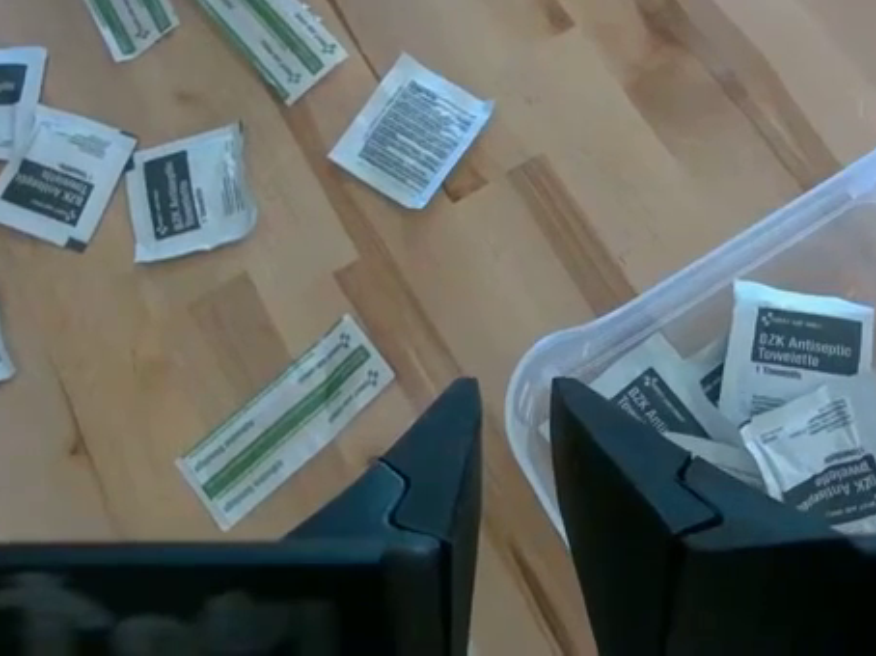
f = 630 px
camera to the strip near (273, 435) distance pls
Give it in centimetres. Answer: 24.4 centimetres
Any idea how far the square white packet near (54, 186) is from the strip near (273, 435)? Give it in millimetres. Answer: 147 millimetres
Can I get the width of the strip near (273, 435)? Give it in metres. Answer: 0.032 metres
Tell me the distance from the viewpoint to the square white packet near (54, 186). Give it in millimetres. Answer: 270 millimetres
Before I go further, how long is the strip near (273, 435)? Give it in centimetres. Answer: 8.6 centimetres
